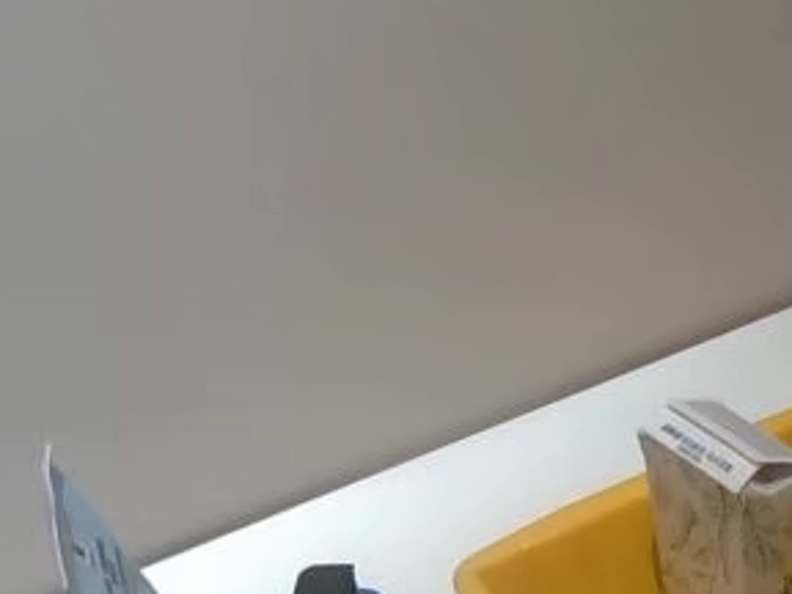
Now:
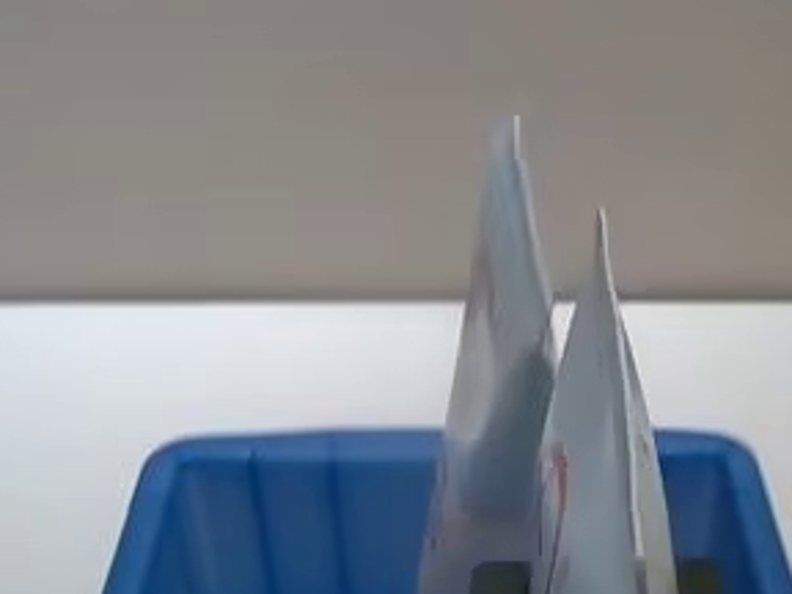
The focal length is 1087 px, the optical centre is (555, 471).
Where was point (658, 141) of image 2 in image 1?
[267, 366]
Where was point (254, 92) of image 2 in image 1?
out of view
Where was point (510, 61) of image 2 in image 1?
[114, 355]
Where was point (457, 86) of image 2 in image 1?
[79, 389]
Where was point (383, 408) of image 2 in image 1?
out of view
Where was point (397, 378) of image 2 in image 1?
out of view
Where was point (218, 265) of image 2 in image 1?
out of view
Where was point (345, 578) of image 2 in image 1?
out of view
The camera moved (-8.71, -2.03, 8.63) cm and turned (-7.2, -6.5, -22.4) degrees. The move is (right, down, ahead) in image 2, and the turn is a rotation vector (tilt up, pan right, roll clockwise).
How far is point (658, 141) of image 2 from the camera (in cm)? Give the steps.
In image 1: (267, 366)
Lens distortion: small
Without the rotation = (267, 366) rotated by (7.2, 6.5, 22.4) degrees = (475, 153)
Parallax in x = 475 - 658 = -183 px
Pixels from centre = 475 - 555 = -80 px
Depth = (focal length * move right - pixels from centre * move ahead) / parallax = (1087 * (-8.71) - (-80) * 8.63) / (-183) = (-9467.77 - (-690.4)) / (-183) = -8777.37 / (-183) = 48.0 cm
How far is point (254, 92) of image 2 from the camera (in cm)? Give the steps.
In image 1: out of view, so can't triangulate
Estimated depth ~ 43.9 cm
